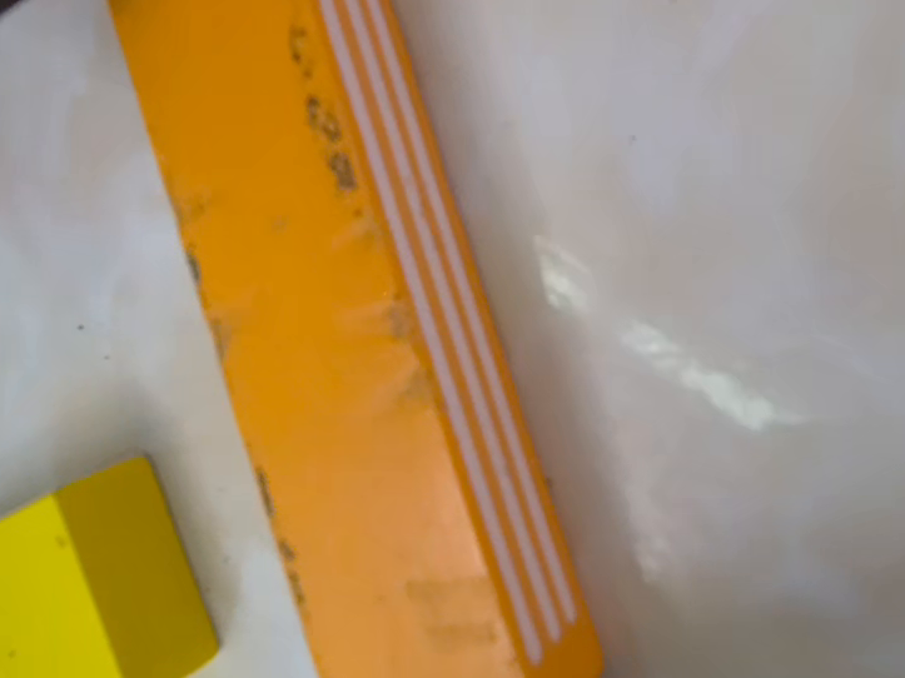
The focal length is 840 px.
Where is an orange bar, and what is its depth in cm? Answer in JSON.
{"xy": [434, 588], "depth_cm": 8.3}
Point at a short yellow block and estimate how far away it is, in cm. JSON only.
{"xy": [50, 624], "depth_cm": 11.7}
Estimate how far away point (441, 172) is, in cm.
9.1
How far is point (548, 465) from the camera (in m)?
0.094
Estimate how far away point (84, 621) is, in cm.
11.3
